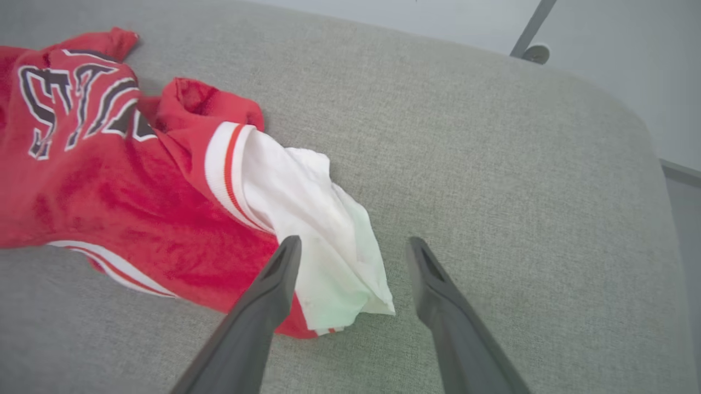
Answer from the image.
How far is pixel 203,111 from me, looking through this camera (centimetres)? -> about 21.3 centimetres
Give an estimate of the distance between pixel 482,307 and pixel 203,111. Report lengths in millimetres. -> about 249 millimetres
